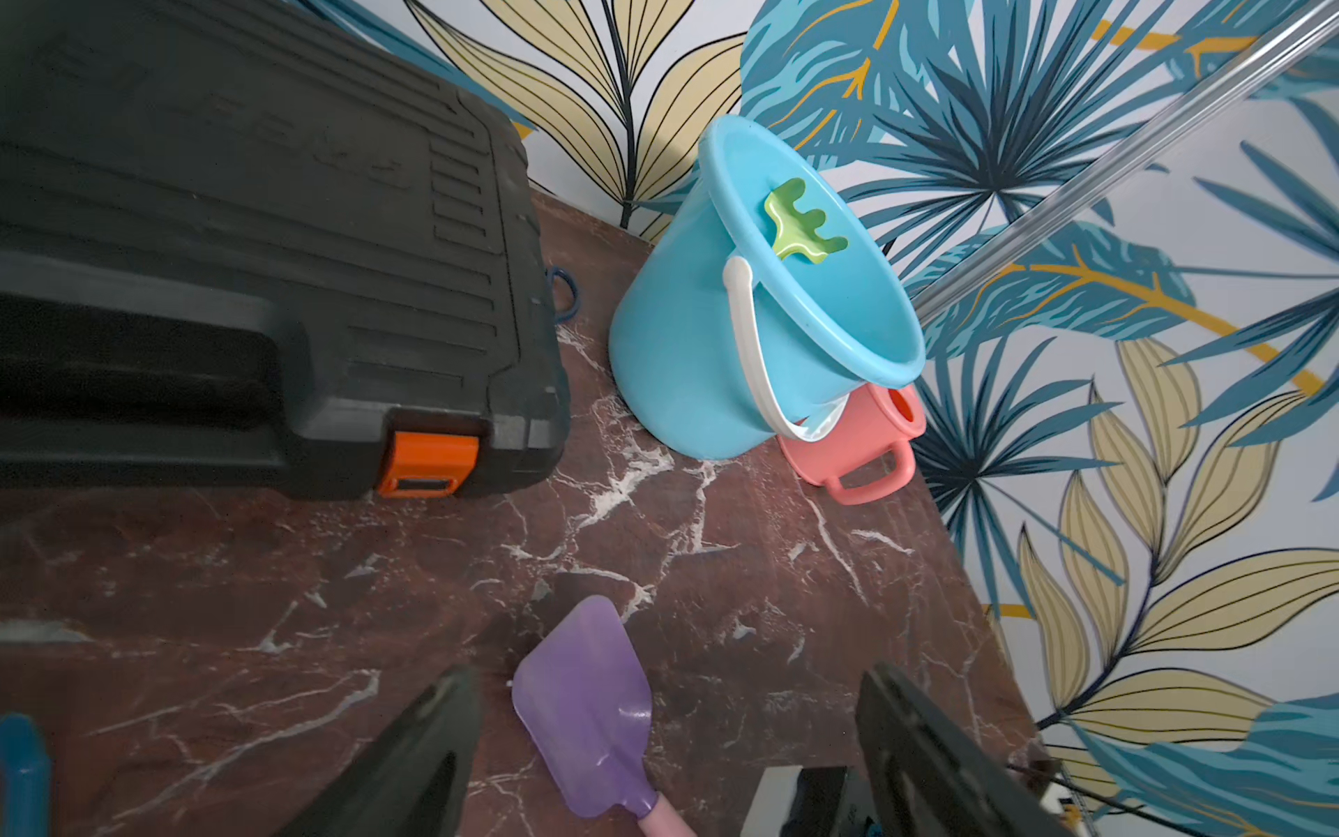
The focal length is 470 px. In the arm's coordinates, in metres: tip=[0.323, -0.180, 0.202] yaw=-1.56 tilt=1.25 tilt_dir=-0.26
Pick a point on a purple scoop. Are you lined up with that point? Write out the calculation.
Purple scoop: pixel (579, 684)
Going straight down, the gripper lands at: (408, 760)
Offset right in the image ≈ 0.067 m
Offset up in the image ≈ 0.032 m
Image right, in the arm's axes = (cos(yaw), sin(yaw)) = (cos(-1.56), sin(-1.56)) = (0.011, -1.000)
Image up, in the arm's axes = (-sin(yaw), cos(yaw)) = (1.000, 0.011)
Move = offset right × image right + offset up × image up = 0.067 × (0.011, -1.000) + 0.032 × (1.000, 0.011) = (0.033, -0.067) m
Goal = tip + move = (0.323, -0.180) + (0.033, -0.067) = (0.356, -0.247) m
Length of the move = √(0.033² + (-0.067)²) = 0.075 m
Lined up (within 0.02 m)? 0.075 ≥ 0.02, so no
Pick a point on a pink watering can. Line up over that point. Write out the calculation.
Pink watering can: pixel (881, 423)
Going straight down, the gripper lands at: (408, 760)
Offset right in the image ≈ 0.307 m
Offset up in the image ≈ 0.251 m
Image right, in the arm's axes = (cos(yaw), sin(yaw)) = (cos(-1.56), sin(-1.56)) = (0.011, -1.000)
Image up, in the arm's axes = (-sin(yaw), cos(yaw)) = (1.000, 0.011)
Move = offset right × image right + offset up × image up = 0.307 × (0.011, -1.000) + 0.251 × (1.000, 0.011) = (0.254, -0.304) m
Goal = tip + move = (0.323, -0.180) + (0.254, -0.304) = (0.577, -0.484) m
Length of the move = √(0.254² + (-0.304)²) = 0.396 m
Lined up before the move (within 0.02 m)? 0.396 ≥ 0.02, so no
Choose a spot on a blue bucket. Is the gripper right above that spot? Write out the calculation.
Blue bucket: pixel (830, 323)
Going straight down, the gripper lands at: (408, 760)
Offset right in the image ≈ 0.111 m
Offset up in the image ≈ 0.179 m
Image right, in the arm's axes = (cos(yaw), sin(yaw)) = (cos(-1.56), sin(-1.56)) = (0.011, -1.000)
Image up, in the arm's axes = (-sin(yaw), cos(yaw)) = (1.000, 0.011)
Move = offset right × image right + offset up × image up = 0.111 × (0.011, -1.000) + 0.179 × (1.000, 0.011) = (0.180, -0.109) m
Goal = tip + move = (0.323, -0.180) + (0.180, -0.109) = (0.503, -0.289) m
Length of the move = √(0.180² + (-0.109)²) = 0.210 m
Lined up (within 0.02 m)? 0.210 ≥ 0.02, so no
